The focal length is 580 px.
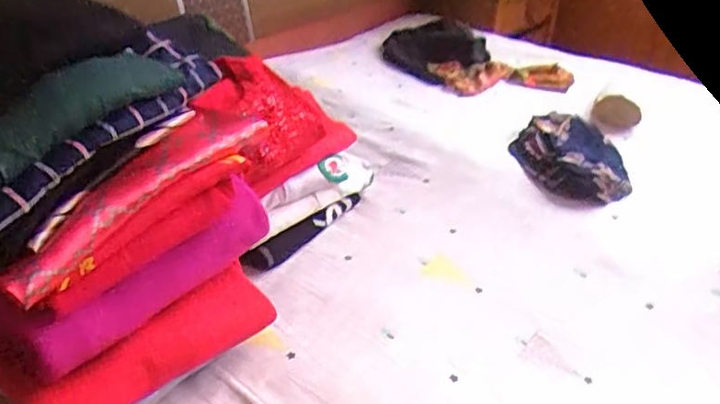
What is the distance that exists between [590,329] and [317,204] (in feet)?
1.323

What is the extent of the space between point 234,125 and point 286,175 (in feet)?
0.626

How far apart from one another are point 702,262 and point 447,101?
2.052 ft

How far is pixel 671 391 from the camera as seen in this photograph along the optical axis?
25.55 inches

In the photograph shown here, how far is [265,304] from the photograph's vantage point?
0.656 meters

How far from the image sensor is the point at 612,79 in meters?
1.349

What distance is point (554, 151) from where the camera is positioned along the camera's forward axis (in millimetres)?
984

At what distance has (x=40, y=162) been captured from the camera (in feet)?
1.592

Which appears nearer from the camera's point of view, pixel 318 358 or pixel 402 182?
pixel 318 358

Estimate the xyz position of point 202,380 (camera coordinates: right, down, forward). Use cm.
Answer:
(-17.5, 19.9, 64.9)

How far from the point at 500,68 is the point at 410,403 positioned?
96.7 centimetres

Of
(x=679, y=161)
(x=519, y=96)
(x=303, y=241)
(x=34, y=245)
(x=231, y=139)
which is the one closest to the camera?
(x=34, y=245)

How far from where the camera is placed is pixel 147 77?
0.610m

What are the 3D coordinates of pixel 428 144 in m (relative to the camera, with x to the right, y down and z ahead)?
(0.125, -0.105, 1.061)

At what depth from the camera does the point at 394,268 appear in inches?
31.75

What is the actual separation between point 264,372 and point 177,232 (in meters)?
0.188

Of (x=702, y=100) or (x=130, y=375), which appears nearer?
(x=130, y=375)

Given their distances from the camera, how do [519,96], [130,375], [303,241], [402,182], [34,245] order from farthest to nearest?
[519,96] > [402,182] > [303,241] > [130,375] > [34,245]

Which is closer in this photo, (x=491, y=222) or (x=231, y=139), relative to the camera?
(x=231, y=139)

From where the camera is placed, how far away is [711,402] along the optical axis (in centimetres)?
63.3

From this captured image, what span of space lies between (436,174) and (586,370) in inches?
16.07

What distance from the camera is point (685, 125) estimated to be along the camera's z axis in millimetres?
1176

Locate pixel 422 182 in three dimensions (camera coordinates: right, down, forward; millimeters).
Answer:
(103, -33, 958)
